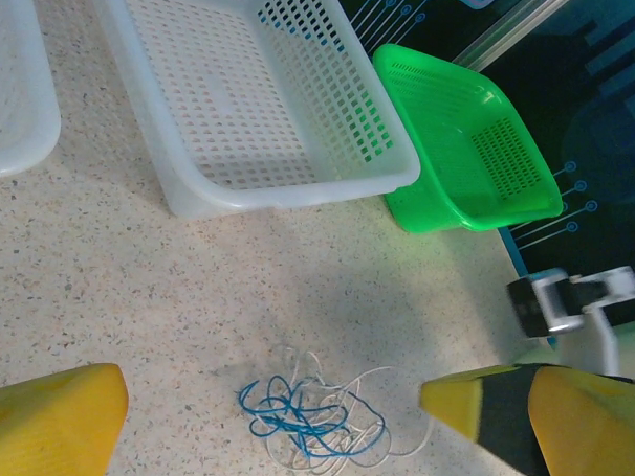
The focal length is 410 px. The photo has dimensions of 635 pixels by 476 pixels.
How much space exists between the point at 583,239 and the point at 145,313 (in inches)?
26.19

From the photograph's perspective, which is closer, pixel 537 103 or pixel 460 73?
pixel 460 73

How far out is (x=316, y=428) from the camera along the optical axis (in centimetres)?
34.1

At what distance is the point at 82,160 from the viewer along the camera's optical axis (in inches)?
12.57

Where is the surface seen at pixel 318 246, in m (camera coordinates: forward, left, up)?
(0.430, -0.001, -0.009)

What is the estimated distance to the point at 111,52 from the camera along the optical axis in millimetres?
373

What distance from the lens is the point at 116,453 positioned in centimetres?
25.4

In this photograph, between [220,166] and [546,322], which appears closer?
[546,322]

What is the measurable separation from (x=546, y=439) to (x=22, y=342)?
28.3 centimetres

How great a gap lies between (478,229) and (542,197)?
0.286 m

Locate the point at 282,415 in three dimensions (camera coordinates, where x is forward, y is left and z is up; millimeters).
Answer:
(329, 28, -144)

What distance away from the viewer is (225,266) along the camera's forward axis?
356 millimetres

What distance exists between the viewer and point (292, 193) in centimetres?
29.0

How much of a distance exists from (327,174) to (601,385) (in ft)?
1.325

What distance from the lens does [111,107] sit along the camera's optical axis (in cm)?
35.2

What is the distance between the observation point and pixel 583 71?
25.57 inches

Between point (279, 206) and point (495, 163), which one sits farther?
point (495, 163)

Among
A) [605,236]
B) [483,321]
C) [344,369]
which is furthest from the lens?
[605,236]

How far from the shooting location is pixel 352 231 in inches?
18.65

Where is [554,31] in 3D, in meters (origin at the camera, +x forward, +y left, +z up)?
(0.679, -0.401, 0.349)

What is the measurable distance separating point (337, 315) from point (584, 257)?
484mm

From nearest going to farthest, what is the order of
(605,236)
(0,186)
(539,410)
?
(539,410) < (0,186) < (605,236)

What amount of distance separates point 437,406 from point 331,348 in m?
0.154
